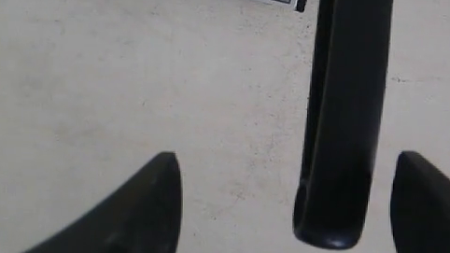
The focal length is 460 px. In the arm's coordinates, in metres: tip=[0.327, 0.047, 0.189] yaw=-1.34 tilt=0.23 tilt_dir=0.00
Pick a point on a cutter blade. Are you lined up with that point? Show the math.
Cutter blade: pixel (353, 73)
Going straight down, the gripper lands at: (269, 71)
Error right in the image ≈ 0.020 m
Error up in the image ≈ 0.027 m
Image right, in the arm's axes = (cos(yaw), sin(yaw)) = (cos(-1.34), sin(-1.34)) = (0.229, -0.973)
Image up, in the arm's axes = (-sin(yaw), cos(yaw)) = (0.973, 0.229)
Move = error right × image right + error up × image up = 0.020 × (0.229, -0.973) + 0.027 × (0.973, 0.229) = (0.031, -0.013) m
Target = tip + move = (0.327, 0.047) + (0.031, -0.013) = (0.358, 0.034) m
Distance to move = √(0.031² + (-0.013)²) = 0.034 m
Lined up (within 0.02 m)? 0.034 ≥ 0.02, so no
